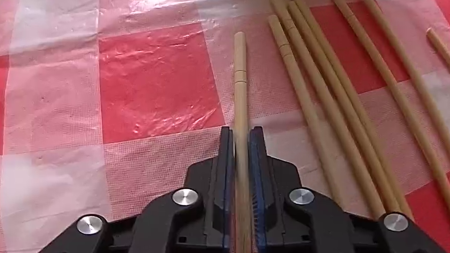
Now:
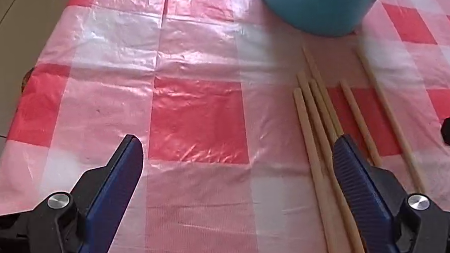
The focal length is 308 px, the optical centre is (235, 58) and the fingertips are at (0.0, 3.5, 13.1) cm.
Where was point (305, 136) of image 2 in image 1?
[291, 74]
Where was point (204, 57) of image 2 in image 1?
[153, 2]
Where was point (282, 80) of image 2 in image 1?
[252, 9]
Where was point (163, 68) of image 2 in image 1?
[107, 26]
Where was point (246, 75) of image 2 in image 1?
[206, 12]
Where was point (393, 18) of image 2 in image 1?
out of view
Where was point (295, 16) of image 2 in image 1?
out of view
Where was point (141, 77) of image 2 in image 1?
[83, 44]
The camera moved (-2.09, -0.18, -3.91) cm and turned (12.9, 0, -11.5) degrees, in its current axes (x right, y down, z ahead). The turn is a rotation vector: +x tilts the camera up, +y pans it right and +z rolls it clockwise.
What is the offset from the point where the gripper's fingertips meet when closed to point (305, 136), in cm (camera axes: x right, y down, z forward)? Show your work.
Same point in image 1: (291, 74)
Lens distortion: too large to triangulate
Depth by eye ≈ 18.0 cm
Right of the camera ≈ 4.3 cm
Down from the camera ≈ 4.7 cm
From the fingertips = (right, down, depth) − fingertips = (4.3, 4.7, 18.0) − (0.0, 3.5, 13.1) = (4.3, 1.2, 4.9) cm
Is that point where the fingertips would close? no
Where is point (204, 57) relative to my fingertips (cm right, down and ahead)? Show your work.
Same point in image 1: (153, 2)
Lens distortion: small
With the camera's turn undone = (153, 2) rotated by (-12.9, 0, 11.5) degrees = (160, 57)
Disparity in x = 160 − 204 = -44 px
Pixels from centre = 160 − 235 = -75 px
Depth = (focal length × move right − pixels from centre × move ahead) ÷ disparity = (308 × (-2.09) − (-75) × (-3.91)) ÷ (-44) = (-643.72 − 293.25) ÷ (-44) = -936.97 ÷ (-44) = 21.3 cm
Right of the camera = (x − centre x) × depth ÷ focal length = (204 − 235) × 21.3 ÷ 308 = -2.1 cm
Down from the camera = (y − centre y) × depth ÷ focal length = (57 − 58) × 21.3 ÷ 308 = -0.1 cm
From the fingertips = (right, down, depth) − fingertips = (-2.1, -0.1, 21.3) − (0.0, 3.5, 13.1) = (-2.1, -3.6, 8.2) cm
Is that point where the fingertips would close? no
